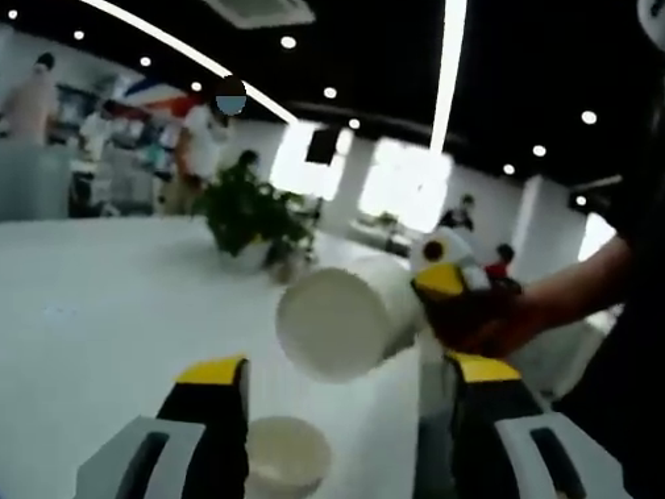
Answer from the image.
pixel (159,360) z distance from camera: 0.3 meters.
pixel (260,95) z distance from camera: 4.6 meters.
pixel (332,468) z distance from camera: 0.3 meters.
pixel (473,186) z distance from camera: 4.8 meters.
